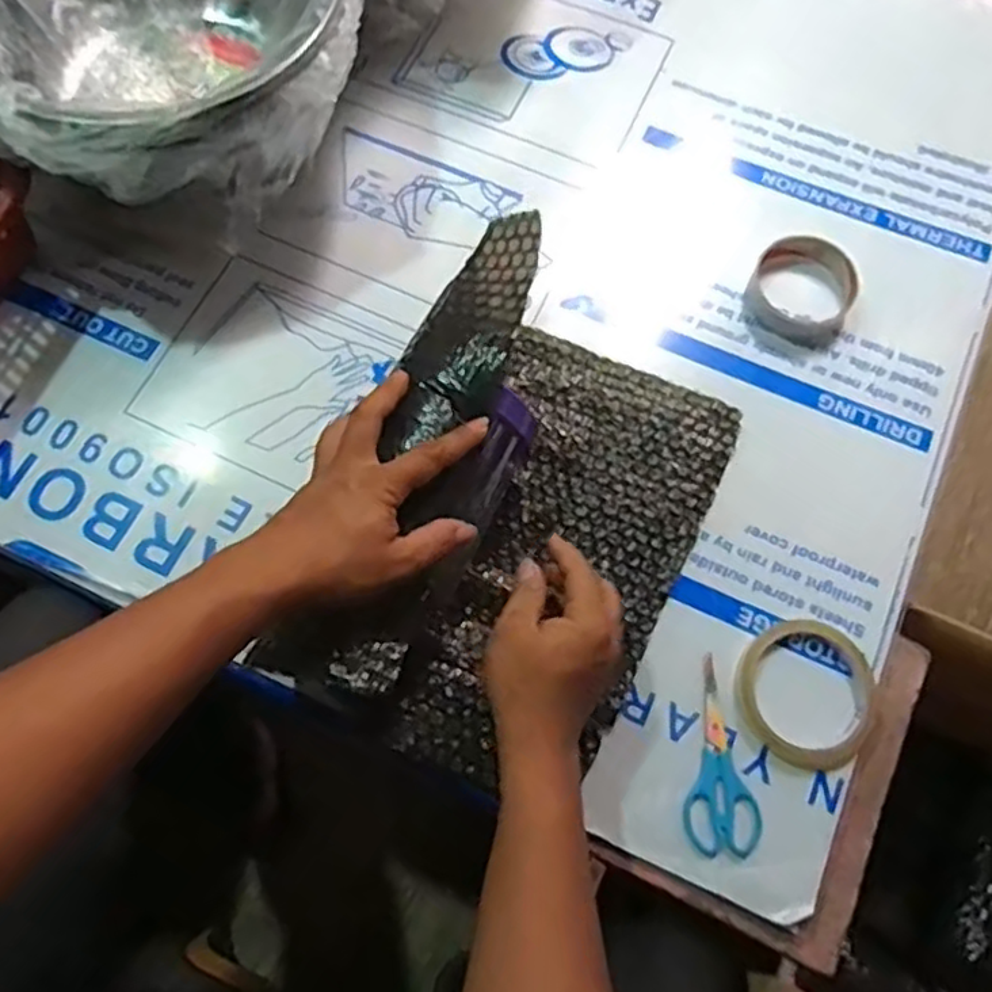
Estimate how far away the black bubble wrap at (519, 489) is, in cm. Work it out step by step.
Endpoints: (538, 213), (296, 683)
Real size: about 34.8 cm
Apparent size = sqrt((538 - 296)^2 + (683 - 213)^2) = 529 px
Focal length: about 780 px
Distance = focal length * real size / apparent size = 780 * 34.8 / 529 = 51.3 cm
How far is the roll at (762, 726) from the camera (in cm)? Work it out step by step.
Endpoints: (804, 619), (804, 770)
Real size: about 10.2 cm
Apparent size = 770 - 619 = 151 px
Distance = focal length * real size / apparent size = 780 * 10.2 / 151 = 52.7 cm
